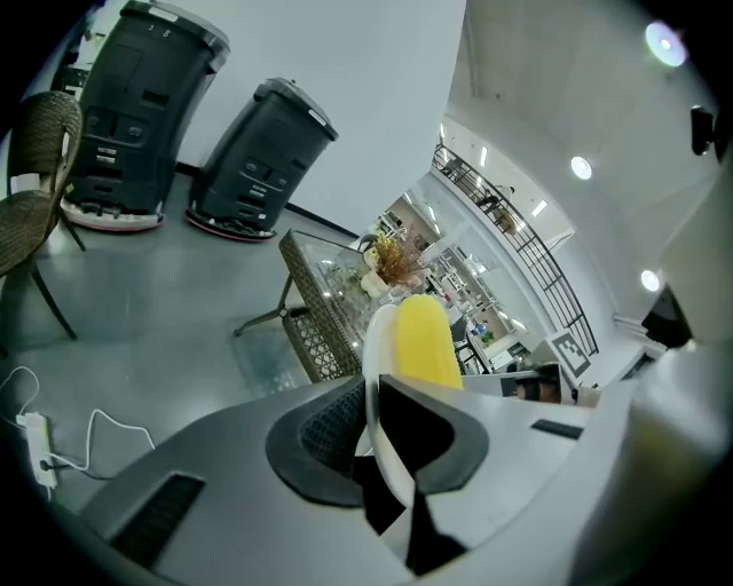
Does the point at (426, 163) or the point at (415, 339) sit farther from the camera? point at (426, 163)
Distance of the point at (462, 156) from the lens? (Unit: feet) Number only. 14.6
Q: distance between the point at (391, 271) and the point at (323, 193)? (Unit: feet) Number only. 7.1
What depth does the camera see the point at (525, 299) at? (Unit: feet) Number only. 12.7
